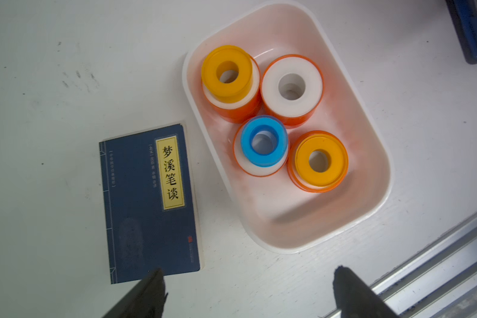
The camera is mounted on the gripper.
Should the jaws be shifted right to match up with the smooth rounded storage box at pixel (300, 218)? yep
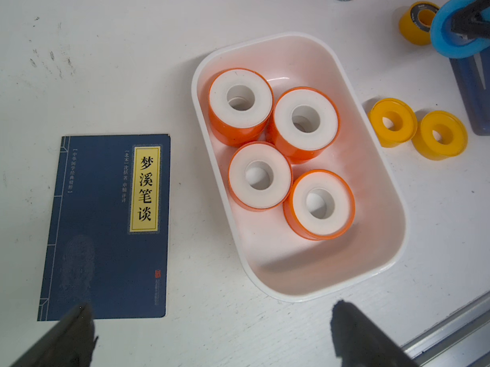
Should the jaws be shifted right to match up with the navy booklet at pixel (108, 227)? nope
